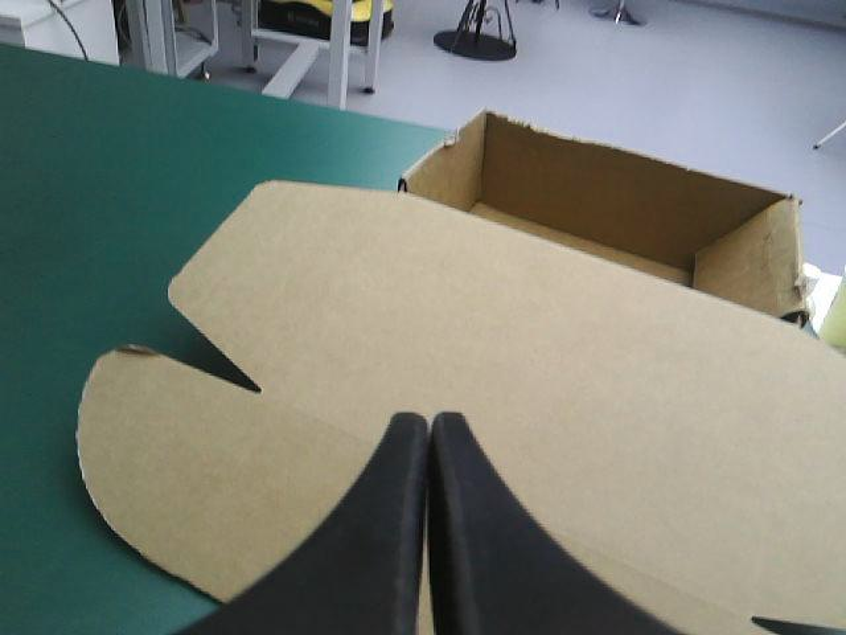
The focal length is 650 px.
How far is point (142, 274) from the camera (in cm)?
50.0
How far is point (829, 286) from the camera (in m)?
0.667
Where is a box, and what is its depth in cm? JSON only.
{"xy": [711, 234], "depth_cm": 59.1}
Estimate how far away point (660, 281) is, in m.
0.417
